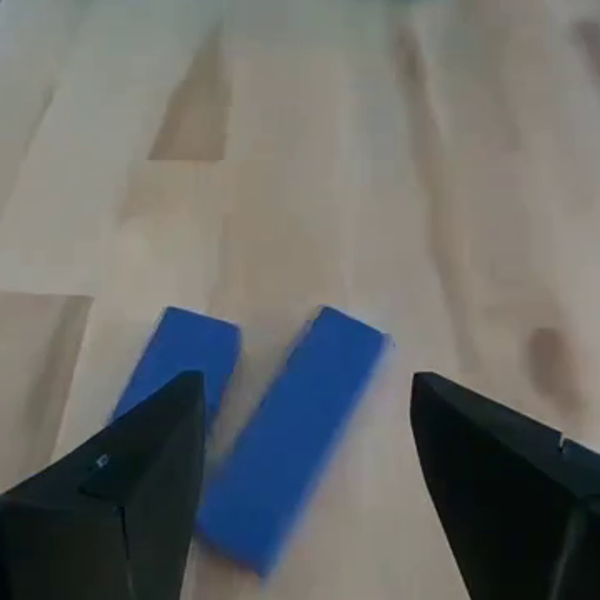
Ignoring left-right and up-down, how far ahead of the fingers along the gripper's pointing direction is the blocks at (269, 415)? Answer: approximately 0.032 meters
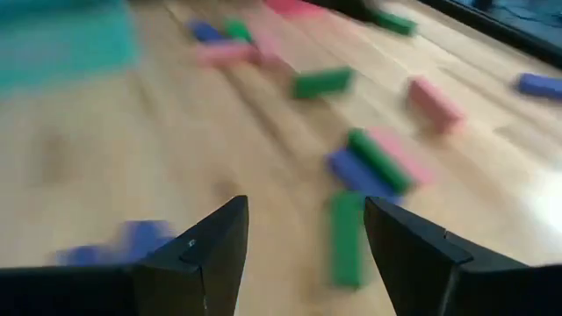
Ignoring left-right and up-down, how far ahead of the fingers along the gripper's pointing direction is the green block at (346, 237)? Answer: approximately 0.084 meters
